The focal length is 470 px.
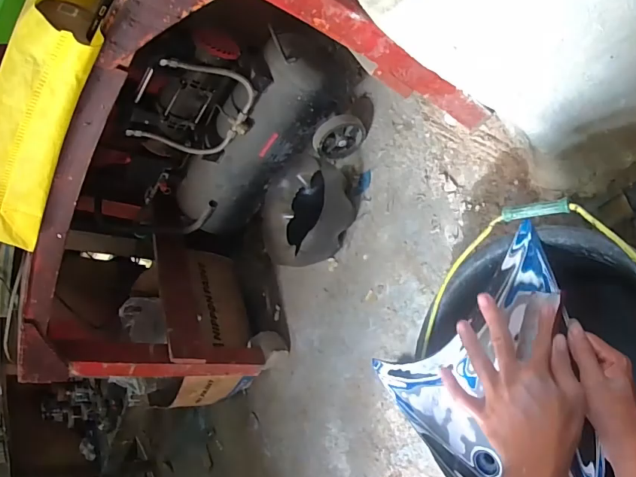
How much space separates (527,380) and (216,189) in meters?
0.852

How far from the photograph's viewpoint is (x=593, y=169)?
2.044ft

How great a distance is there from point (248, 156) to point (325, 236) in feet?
0.816

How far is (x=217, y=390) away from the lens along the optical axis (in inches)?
43.35

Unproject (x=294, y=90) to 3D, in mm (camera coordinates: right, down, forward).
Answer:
(-63, -295, 911)

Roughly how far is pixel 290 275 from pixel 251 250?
7.95 inches

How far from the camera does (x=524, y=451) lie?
0.988 ft

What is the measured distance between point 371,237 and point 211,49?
510mm

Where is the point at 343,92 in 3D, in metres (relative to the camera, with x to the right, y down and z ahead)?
(0.039, -0.321, 0.992)

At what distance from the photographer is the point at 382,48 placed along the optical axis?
0.587 metres

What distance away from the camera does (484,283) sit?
0.483 metres

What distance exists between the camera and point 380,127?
1.011 metres

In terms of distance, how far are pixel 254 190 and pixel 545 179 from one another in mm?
639

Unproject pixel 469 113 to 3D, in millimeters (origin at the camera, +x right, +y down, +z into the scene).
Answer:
(233, -210, 714)

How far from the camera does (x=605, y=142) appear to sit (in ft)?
1.985

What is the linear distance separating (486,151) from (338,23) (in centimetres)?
39.4

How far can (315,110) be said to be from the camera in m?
0.955

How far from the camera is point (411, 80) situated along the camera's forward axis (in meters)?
0.633
